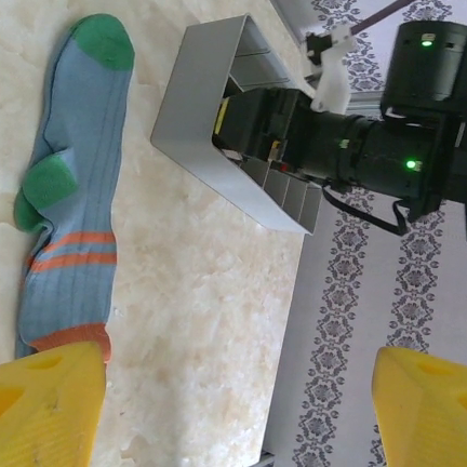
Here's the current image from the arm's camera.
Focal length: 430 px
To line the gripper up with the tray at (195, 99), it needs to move 2 inches left.
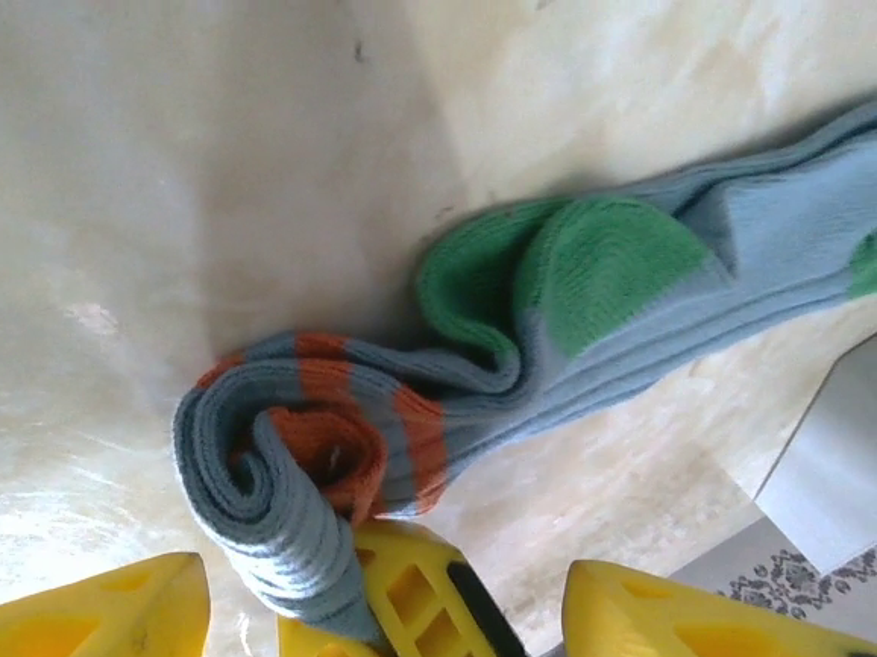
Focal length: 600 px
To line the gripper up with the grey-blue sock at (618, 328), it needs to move 2 inches right.
